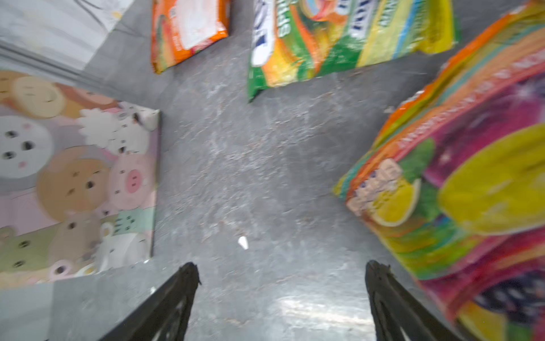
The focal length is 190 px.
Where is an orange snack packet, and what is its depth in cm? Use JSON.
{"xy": [190, 24], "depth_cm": 24.0}
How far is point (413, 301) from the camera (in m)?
0.075
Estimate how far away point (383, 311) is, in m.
0.087
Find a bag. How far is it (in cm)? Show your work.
Pixel: (313, 38)
Endpoints: (252, 50), (446, 50)
Apparent span = 446 - 252 = 194 px
True span ≈ 13.7 cm
Depth = focal length * true span / apparent span = 190 * 13.7 / 194 = 13.4 cm
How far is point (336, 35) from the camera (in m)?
0.129
